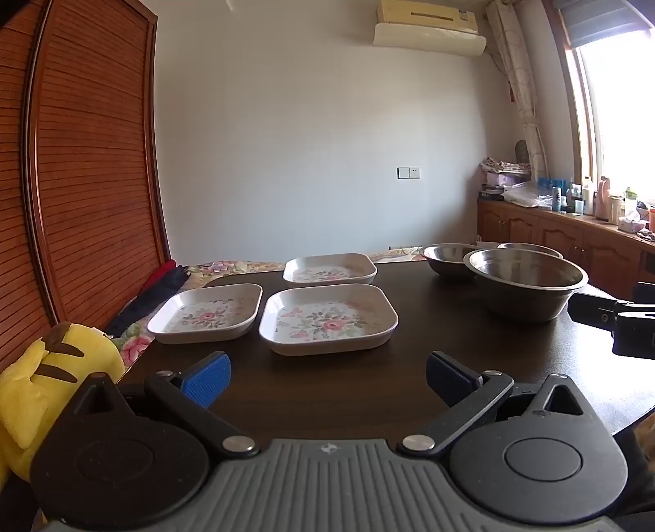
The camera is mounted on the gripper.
What's the range from the camera to the wooden slatted wardrobe at pixel x=82, y=163?
A) 0.7 m
B) 0.4 m
A) 0.7 m

What's the range from the camera to pixel x=177, y=255?
A) 1.0 m
B) 0.2 m
C) 0.5 m
D) 2.2 m
D) 2.2 m

What's the range from the camera to pixel x=89, y=191?
A) 1.5 m
B) 0.7 m
C) 7.0 m
D) 3.3 m
B) 0.7 m

